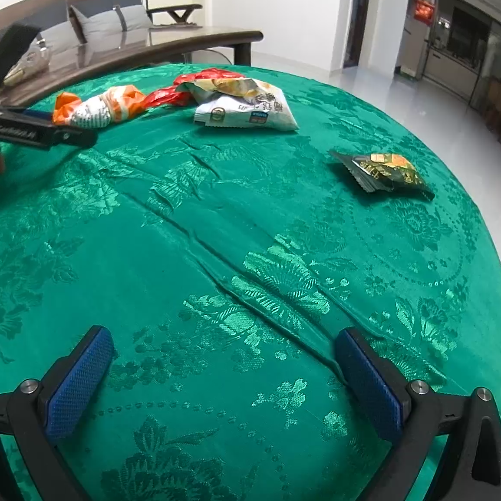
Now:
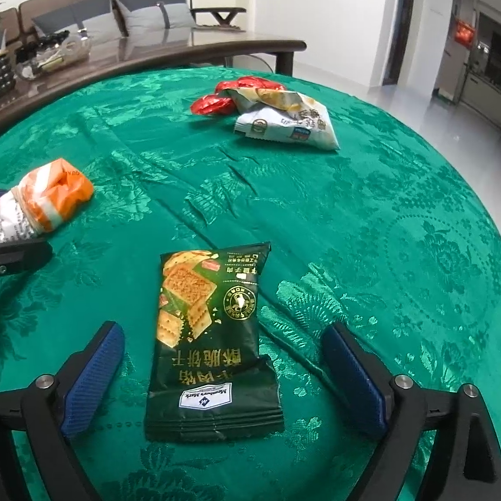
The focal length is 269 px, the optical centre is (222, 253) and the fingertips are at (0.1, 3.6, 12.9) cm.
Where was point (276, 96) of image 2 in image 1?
[232, 84]
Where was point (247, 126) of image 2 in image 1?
[206, 116]
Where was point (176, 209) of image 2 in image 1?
[143, 199]
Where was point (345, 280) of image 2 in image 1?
[313, 246]
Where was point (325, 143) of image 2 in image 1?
[284, 124]
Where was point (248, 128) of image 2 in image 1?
[208, 117]
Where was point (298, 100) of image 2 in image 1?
[253, 86]
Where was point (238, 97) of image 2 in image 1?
[195, 88]
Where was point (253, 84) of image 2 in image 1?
[210, 76]
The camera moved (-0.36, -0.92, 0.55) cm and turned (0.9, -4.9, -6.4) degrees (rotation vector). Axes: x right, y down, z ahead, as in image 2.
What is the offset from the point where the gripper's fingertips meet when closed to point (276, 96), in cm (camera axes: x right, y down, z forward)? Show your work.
Same point in image 1: (232, 84)
Lens distortion: too large to triangulate
Depth ≈ 20.0 cm
Right of the camera ≈ 4.7 cm
Down from the camera ≈ -13.6 cm
From the fingertips = (right, down, depth) - fingertips = (4.7, -13.6, 20.0) - (0.1, 3.6, 12.9) = (4.6, -17.2, 7.1) cm
If I closed now, would that point be between the fingertips? no
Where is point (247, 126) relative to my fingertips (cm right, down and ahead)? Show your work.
Same point in image 1: (206, 116)
Lens distortion: too large to triangulate
Depth ≈ 20.7 cm
Right of the camera ≈ 2.1 cm
Down from the camera ≈ -10.6 cm
From the fingertips = (right, down, depth) - fingertips = (2.1, -10.6, 20.7) - (0.1, 3.6, 12.9) = (2.0, -14.2, 7.8) cm
If I closed now, would that point be between the fingertips? no
